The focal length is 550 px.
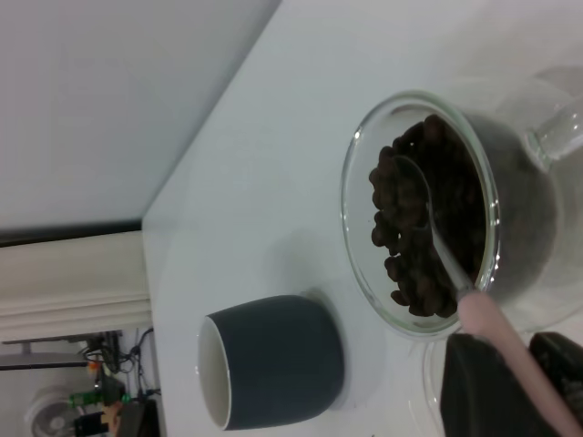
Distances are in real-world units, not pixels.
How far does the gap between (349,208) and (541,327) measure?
0.098 m

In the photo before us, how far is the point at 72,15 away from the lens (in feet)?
1.435

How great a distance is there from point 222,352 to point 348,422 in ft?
0.341

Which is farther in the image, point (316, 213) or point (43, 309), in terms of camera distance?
point (43, 309)

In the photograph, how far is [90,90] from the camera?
0.546 m

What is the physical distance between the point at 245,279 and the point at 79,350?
67.76 inches

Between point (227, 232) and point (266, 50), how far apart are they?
0.672 feet

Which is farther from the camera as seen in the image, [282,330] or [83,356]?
[83,356]

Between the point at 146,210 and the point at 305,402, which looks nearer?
the point at 305,402

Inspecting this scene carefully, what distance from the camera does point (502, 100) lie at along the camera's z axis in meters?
0.250

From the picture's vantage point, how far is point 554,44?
22.6 cm

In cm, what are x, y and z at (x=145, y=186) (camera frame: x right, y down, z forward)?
(-21.0, -5.6, 82.7)

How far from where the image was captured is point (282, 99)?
1.478 feet

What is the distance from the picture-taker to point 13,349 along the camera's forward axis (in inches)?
76.95

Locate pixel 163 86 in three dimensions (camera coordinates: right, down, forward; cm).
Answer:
(-12.3, -13.7, 55.8)

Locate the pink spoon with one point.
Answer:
(475, 301)

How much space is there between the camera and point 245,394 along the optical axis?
1.166ft

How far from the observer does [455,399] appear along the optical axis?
11.5 cm
